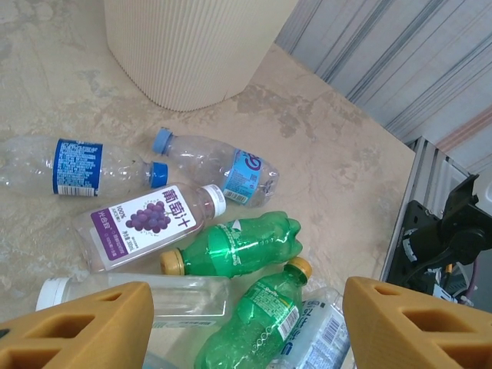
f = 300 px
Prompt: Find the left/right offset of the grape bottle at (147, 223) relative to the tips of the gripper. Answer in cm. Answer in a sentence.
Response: The lateral move that lines the hand up with the grape bottle at (147, 223) is 10.0 centimeters to the left.

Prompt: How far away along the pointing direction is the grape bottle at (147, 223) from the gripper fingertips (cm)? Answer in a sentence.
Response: The forward distance from the fingertips along the gripper's axis to the grape bottle at (147, 223) is 18.5 centimeters.

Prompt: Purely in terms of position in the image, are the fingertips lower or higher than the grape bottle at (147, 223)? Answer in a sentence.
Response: The fingertips are lower in the image.

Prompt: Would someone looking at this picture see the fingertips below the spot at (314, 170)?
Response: Yes.

